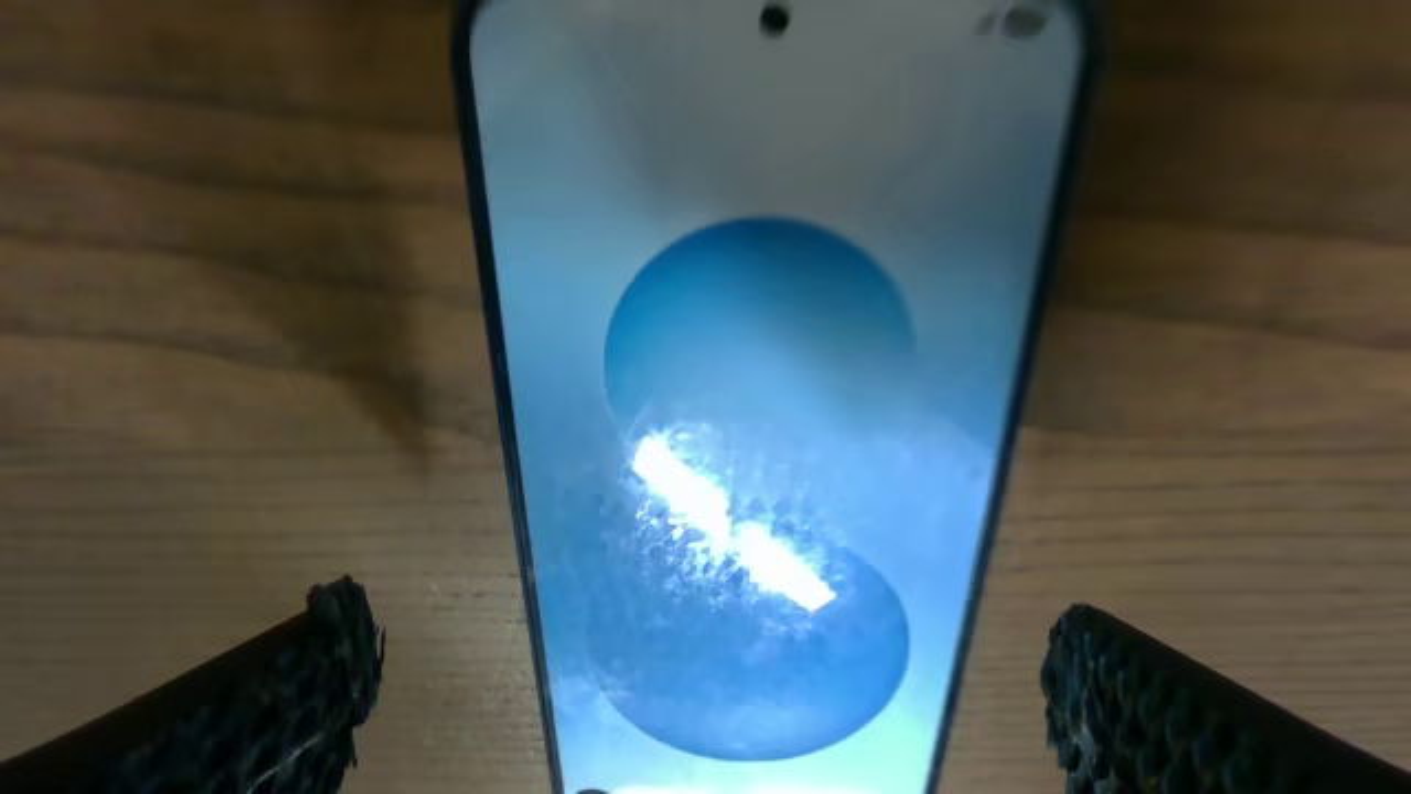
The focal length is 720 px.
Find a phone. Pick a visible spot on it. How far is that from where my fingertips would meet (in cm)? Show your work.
Where the fingertips would meet: pixel (702, 652), depth ≈ 9.5 cm
Phone: pixel (766, 173), depth ≈ 9.1 cm
Ahead = object depth - fingertip depth = 9.1 - 9.5 = -0.4 cm
Right of the fingertips ≈ 0.8 cm
Down from the fingertips ≈ -6.2 cm
Distance = √(ahead² + right² + down²) = √((-0.4)² + 0.8² + (-6.2)²) = 6.3 cm
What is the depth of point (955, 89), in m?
0.09
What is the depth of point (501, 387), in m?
0.11
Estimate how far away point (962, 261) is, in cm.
9.7
